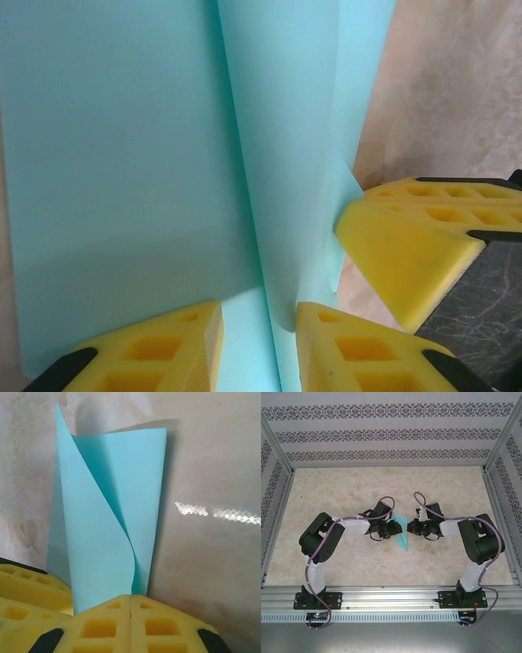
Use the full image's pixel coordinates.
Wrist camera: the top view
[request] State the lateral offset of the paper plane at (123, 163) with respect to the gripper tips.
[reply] Best guess: 0.027 m to the left.
